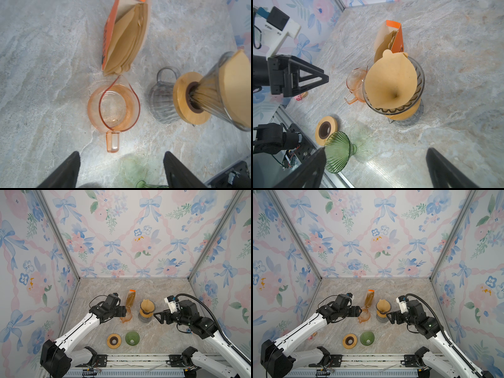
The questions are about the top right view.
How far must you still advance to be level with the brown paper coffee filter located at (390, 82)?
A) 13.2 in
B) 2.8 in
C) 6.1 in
C

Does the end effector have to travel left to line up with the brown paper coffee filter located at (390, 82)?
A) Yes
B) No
B

